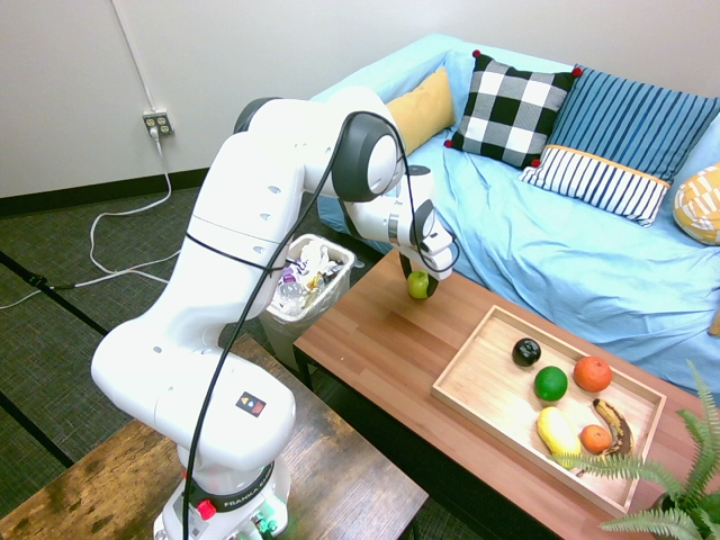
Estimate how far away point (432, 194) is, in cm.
95.6
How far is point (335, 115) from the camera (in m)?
0.523
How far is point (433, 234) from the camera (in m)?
0.999
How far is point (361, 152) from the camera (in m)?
0.496
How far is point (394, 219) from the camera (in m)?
0.892
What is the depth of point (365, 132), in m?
0.501
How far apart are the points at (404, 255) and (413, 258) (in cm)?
5.4
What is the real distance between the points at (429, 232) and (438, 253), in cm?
9.1
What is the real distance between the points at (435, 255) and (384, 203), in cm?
18.1
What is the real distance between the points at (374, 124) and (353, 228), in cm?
42.9
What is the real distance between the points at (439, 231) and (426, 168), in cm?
14.9
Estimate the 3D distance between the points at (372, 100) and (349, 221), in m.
0.344
